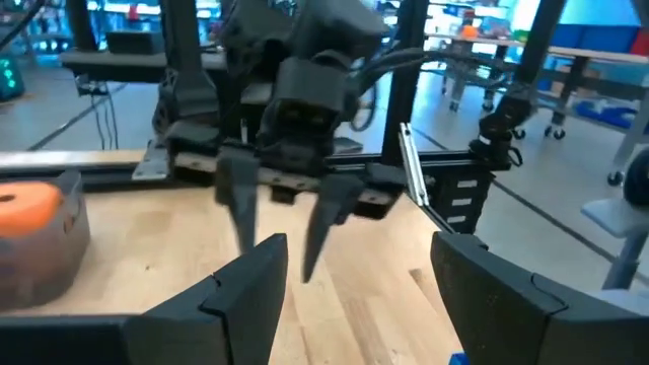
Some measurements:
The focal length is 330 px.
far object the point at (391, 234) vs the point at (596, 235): The point at (596, 235).
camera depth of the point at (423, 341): 12 in.
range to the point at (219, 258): 15 in.
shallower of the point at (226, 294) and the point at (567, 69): The point at (226, 294).
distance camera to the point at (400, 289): 14 in.
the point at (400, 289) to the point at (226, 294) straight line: 13 in.
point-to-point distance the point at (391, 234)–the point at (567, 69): 148 in.
